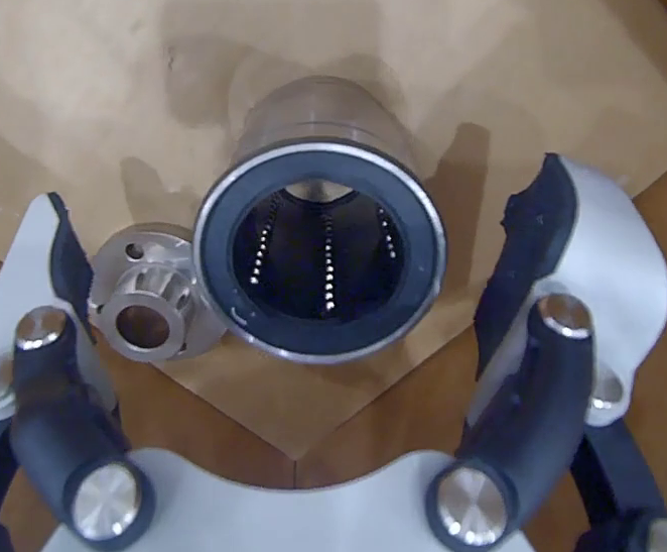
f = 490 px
Check which of the point at 659,52 and the point at 622,210 is farther from the camera. Reply in plain English. The point at 659,52, I'd say.
How far into the scene is the point at 192,74, counting from the camera in centimetres? Reply in plain English. 13.8cm, roughly.
What's the range from the camera to the point at 190,160 in centimetres? Reply in plain English. 15.4cm, roughly.
What depth does the camera see the point at 577,293 at in centimetres? Reply in plain English. It's about 8.5cm away.
Compute the depth of the point at 244,362 in camera coordinates. Measure in centimetres. Reply in plain English. Looks like 20.2cm.
Depth estimate for the point at 390,479, please. Measure in centimetres. Reply in plain English. Maybe 6.7cm.
Give an estimate of the distance between the point at 244,362 and the point at 390,479. Measure in centimetres. Reply in plain English. I'd say 14.2cm.
